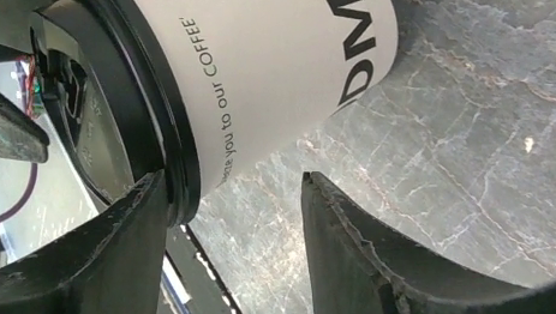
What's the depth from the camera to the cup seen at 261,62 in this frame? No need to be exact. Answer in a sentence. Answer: Relative to the camera, the cup seen at 261,62 sits at a depth of 160 millimeters.
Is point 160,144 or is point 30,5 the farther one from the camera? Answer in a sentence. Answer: Measured from the camera, the farther of point 160,144 and point 30,5 is point 30,5.
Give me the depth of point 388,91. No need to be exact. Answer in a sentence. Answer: Point 388,91 sits 231 millimeters from the camera.
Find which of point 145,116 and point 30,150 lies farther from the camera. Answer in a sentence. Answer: Of point 145,116 and point 30,150, the one sitting further away is point 30,150.
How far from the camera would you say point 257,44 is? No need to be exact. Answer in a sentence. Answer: The camera sees point 257,44 at a depth of 159 millimeters.
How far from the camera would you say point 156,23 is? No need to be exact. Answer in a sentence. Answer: The scene depth at point 156,23 is 143 millimeters.
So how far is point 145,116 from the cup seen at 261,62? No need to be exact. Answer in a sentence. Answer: The vector from point 145,116 to the cup seen at 261,62 has a length of 41 millimeters.
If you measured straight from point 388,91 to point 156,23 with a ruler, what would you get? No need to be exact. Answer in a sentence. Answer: Point 156,23 lies at a distance from point 388,91 of about 121 millimeters.
